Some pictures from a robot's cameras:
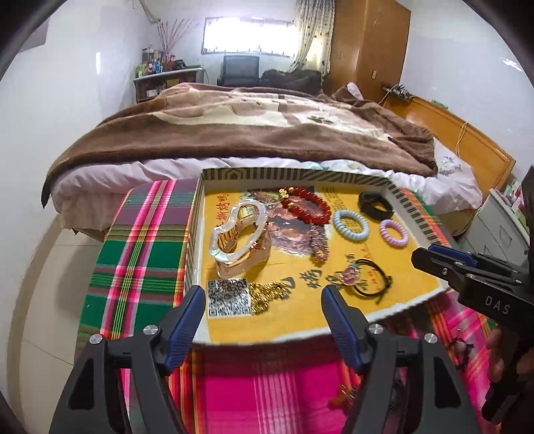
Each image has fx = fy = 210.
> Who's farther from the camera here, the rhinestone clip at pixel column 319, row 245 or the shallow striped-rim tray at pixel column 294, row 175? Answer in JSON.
{"estimate": "shallow striped-rim tray"}
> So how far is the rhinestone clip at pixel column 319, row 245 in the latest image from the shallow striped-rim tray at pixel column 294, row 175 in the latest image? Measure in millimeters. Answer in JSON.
{"estimate_mm": 126}
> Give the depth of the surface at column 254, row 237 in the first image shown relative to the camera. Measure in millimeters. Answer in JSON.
{"estimate_mm": 180}
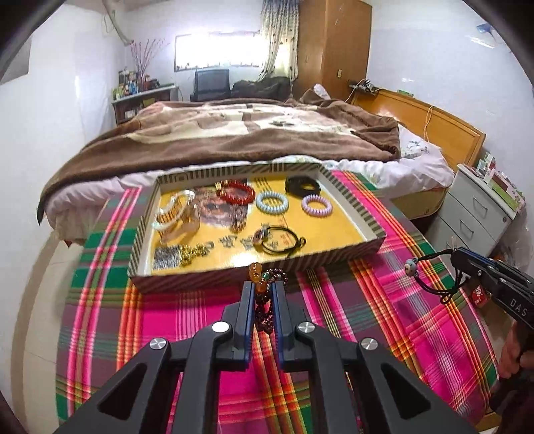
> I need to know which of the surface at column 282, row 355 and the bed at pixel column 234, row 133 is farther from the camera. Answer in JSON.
{"estimate": "bed at pixel column 234, row 133"}
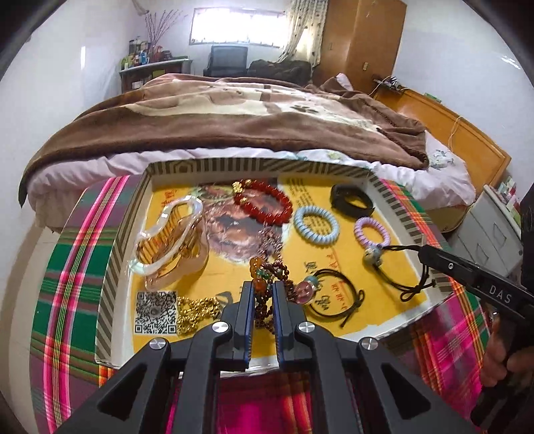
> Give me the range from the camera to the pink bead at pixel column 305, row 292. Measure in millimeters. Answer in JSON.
{"estimate_mm": 157}
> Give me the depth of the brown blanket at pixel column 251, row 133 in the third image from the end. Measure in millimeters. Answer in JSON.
{"estimate_mm": 586}
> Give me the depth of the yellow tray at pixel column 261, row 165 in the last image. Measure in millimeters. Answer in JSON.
{"estimate_mm": 259}
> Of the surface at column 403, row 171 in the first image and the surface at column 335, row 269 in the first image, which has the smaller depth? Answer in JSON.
{"estimate": "surface at column 335, row 269 in the first image"}
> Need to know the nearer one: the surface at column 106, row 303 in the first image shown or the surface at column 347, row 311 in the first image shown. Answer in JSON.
{"estimate": "surface at column 347, row 311 in the first image shown"}
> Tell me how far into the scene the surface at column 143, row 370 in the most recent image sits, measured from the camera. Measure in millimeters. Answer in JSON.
{"estimate_mm": 49}
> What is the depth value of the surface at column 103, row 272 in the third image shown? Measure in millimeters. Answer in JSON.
{"estimate_mm": 151}
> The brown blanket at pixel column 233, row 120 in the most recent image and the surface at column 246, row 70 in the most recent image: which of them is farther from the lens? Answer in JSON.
{"estimate": "surface at column 246, row 70 in the most recent image"}
